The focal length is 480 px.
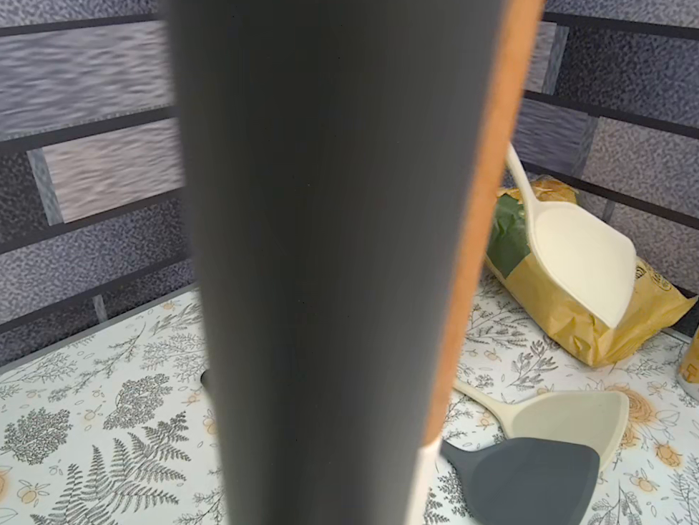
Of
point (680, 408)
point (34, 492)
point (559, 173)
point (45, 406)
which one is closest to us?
point (34, 492)

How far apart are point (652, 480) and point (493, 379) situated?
148 millimetres

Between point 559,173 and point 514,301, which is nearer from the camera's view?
point 514,301

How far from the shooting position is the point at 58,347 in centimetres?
51.1

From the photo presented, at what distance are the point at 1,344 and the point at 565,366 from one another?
61.8cm

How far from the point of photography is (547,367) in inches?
21.03

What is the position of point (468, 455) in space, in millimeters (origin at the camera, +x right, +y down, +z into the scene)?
(101, 157, 428)

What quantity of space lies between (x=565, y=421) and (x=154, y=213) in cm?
49.4

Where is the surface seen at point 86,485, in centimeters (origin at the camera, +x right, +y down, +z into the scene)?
(-22.1, 17.4, 38.0)

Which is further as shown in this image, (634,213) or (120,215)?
(634,213)

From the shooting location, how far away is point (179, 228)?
61.3 cm

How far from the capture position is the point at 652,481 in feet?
1.41

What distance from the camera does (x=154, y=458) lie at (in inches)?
15.96

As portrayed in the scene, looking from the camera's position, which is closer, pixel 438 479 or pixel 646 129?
pixel 438 479

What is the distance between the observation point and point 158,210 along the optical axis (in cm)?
58.2

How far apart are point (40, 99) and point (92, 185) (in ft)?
0.32

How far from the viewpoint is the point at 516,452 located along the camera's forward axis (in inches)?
16.38

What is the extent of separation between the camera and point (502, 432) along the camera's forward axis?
0.46 metres

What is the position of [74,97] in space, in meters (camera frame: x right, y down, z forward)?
(-0.281, -0.158, 0.468)

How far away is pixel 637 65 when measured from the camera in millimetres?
604

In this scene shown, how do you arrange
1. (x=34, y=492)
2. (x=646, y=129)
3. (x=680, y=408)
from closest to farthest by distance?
(x=34, y=492), (x=680, y=408), (x=646, y=129)

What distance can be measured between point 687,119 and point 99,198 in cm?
67.0

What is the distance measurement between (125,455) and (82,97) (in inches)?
13.22
